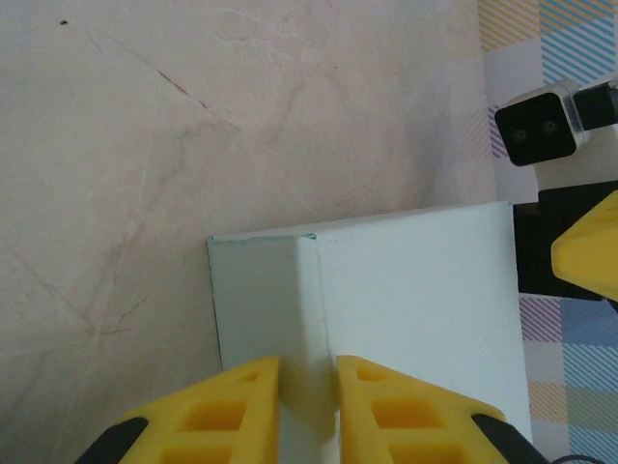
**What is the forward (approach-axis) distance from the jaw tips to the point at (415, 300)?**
3.6 cm.

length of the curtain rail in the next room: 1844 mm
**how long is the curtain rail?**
1844 mm

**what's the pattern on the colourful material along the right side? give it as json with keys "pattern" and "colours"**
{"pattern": "checks filled with diagonal stripes", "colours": ["blue", "purple", "orange", "white"]}

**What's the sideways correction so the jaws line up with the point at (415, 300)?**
3.7 cm to the right.

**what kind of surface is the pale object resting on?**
it's on a pale, beige-grey surface with marble-like veins and cracks.

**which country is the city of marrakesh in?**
marrakesh is in morocco.

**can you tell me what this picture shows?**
it's a view from above of yellow gripper fingers over a pale, box-like object on a light veined surface, with a patterned material and some black and yellow parts on the right.

